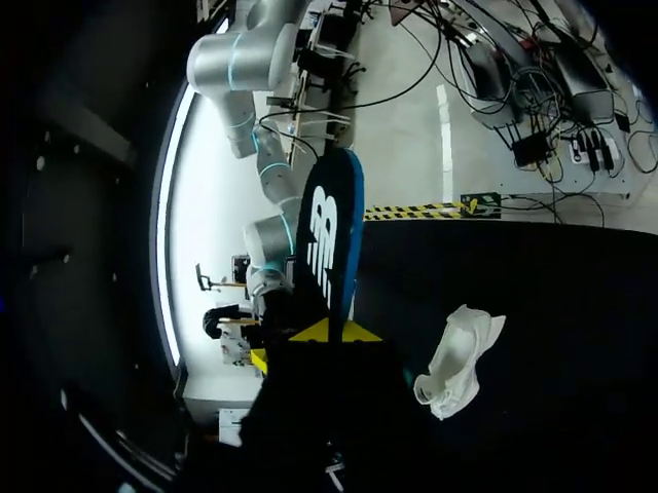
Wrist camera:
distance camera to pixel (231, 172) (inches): 108.9
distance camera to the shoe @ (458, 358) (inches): 11.2
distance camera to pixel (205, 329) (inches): 81.9
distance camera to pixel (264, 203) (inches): 117.5
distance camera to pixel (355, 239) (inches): 4.3
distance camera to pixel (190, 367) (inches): 104.7
